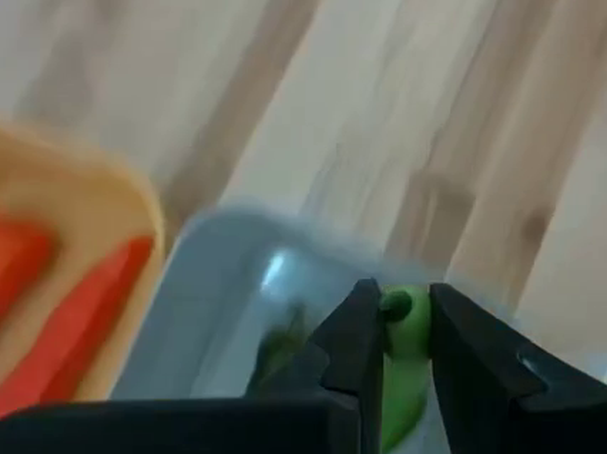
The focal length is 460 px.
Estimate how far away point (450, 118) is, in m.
0.270
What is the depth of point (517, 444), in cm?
5.7
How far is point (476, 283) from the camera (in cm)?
25.6
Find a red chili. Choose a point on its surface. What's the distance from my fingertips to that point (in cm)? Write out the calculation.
Where the fingertips would meet: pixel (406, 307), depth ~ 11.0 cm
Red chili: pixel (43, 379), depth ~ 21.4 cm
Ahead = object depth - fingertip depth = 21.4 - 11.0 = 10.4 cm
Right of the fingertips ~ -16.0 cm
Down from the fingertips ~ 5.2 cm
Total distance = sqrt(ahead**2 + right**2 + down**2) = sqrt(10.4**2 + (-16.0)**2 + 5.2**2) = 19.8 cm
